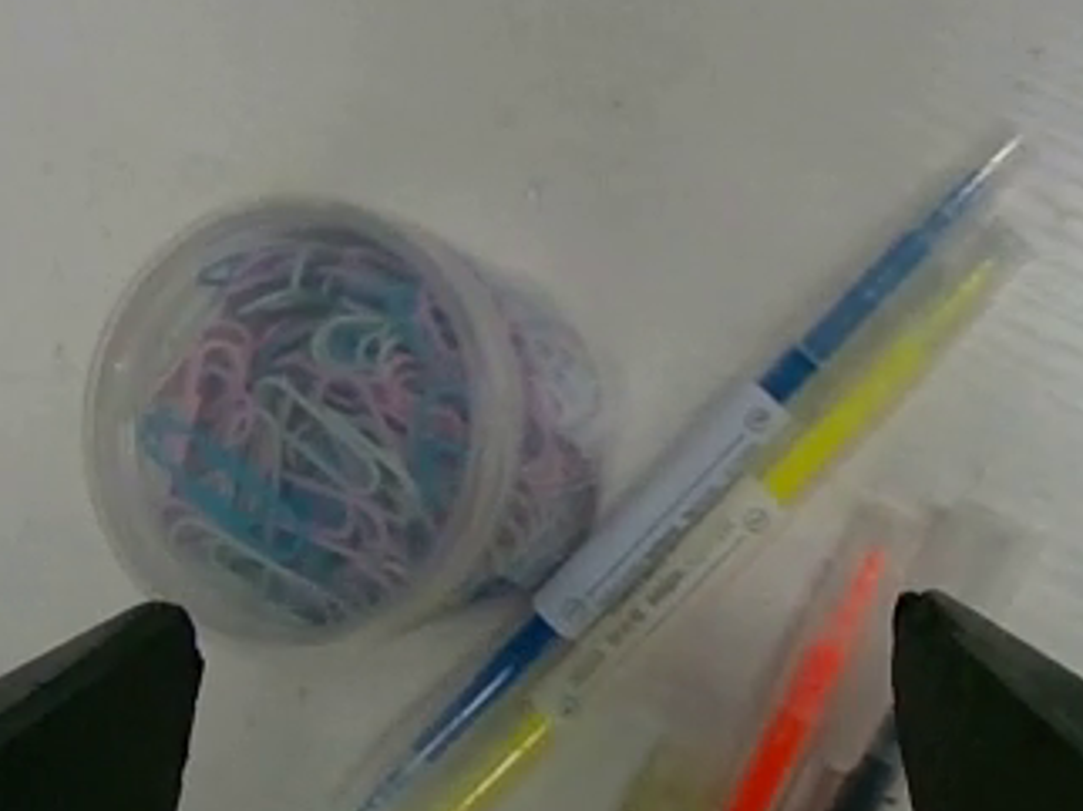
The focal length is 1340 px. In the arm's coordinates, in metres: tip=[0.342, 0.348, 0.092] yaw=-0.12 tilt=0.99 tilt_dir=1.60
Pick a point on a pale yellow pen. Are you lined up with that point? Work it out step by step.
Pale yellow pen: at (728, 536)
Spot straight below the gripper: (635, 616)
Error right in the picture ≈ 0.014 m
Error up in the picture ≈ 0.012 m
Picture right, in the arm's axes = (cos(yaw), sin(yaw)) = (cos(-0.12), sin(-0.12)) = (0.993, -0.120)
Picture up, in the arm's axes = (-sin(yaw), cos(yaw)) = (0.120, 0.993)
Move = error right × picture right + error up × picture up = 0.014 × (0.993, -0.120) + 0.012 × (0.120, 0.993) = (0.015, 0.010) m
Goal = tip + move = (0.342, 0.348) + (0.015, 0.010) = (0.357, 0.358) m
Distance to move = √(0.015² + 0.010²) = 0.018 m
Lined up (within 0.02 m)? 0.018 < 0.02, so yes
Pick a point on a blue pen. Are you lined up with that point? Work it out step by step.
Blue pen: at (711, 452)
Spot straight below the gripper: (635, 616)
Error right in the picture ≈ 0.012 m
Error up in the picture ≈ 0.025 m
Picture right, in the arm's axes = (cos(yaw), sin(yaw)) = (cos(-0.12), sin(-0.12)) = (0.993, -0.120)
Picture up, in the arm's axes = (-sin(yaw), cos(yaw)) = (0.120, 0.993)
Move = error right × picture right + error up × picture up = 0.012 × (0.993, -0.120) + 0.025 × (0.120, 0.993) = (0.015, 0.023) m
Goal = tip + move = (0.342, 0.348) + (0.015, 0.023) = (0.357, 0.371) m
Distance to move = √(0.015² + 0.023²) = 0.027 m
Lined up (within 0.02 m)? 0.027 ≥ 0.02, so no
